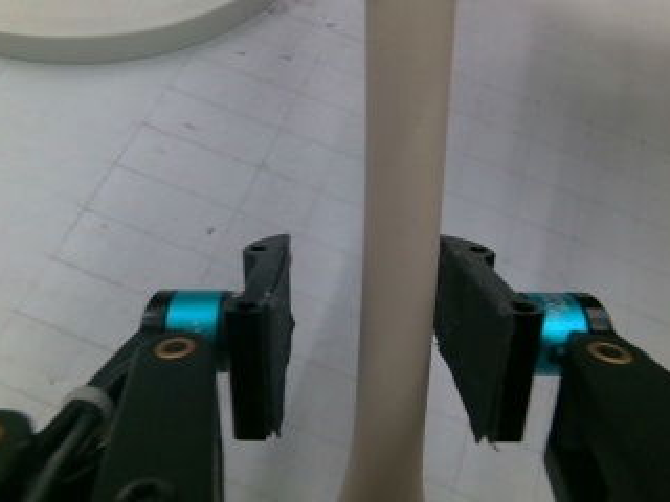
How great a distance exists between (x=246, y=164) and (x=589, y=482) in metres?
0.140

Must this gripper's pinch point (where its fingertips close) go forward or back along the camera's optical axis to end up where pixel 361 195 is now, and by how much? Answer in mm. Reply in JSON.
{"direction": "forward", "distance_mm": 55}

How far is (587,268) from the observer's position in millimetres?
170

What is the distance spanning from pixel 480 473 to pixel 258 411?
96 millimetres

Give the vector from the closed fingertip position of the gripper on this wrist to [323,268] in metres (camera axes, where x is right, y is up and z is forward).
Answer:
(-0.010, 0.001, 0.042)

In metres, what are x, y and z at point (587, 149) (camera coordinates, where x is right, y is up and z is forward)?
(0.105, 0.043, 0.193)

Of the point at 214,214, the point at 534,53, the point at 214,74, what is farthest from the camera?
the point at 534,53

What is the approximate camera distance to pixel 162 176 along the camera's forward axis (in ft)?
0.527

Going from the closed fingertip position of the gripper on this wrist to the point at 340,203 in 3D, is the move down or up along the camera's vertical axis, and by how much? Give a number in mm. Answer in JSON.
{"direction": "up", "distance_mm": 25}

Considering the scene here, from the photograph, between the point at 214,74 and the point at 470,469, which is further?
the point at 214,74

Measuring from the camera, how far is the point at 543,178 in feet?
0.602

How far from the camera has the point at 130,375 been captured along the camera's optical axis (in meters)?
0.061

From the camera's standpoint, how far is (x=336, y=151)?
0.574 ft

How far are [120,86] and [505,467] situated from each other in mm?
191

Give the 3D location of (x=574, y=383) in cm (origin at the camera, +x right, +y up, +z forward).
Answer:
(3.4, -1.9, 6.5)

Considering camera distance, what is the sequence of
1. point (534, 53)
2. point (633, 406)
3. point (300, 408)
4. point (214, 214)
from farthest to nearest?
1. point (534, 53)
2. point (214, 214)
3. point (300, 408)
4. point (633, 406)

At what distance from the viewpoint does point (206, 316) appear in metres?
0.075

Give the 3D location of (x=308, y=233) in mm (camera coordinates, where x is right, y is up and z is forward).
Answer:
(-9, 6, 160)

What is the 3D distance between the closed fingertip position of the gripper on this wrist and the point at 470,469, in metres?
0.072

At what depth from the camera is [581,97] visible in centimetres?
20.4

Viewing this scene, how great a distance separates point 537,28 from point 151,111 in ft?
0.592

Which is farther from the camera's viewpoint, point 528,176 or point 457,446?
point 528,176

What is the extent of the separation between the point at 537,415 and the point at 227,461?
0.308 feet

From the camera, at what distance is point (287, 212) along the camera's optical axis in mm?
162

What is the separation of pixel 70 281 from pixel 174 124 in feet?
0.224

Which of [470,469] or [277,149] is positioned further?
[277,149]

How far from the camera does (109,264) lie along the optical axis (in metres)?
0.146
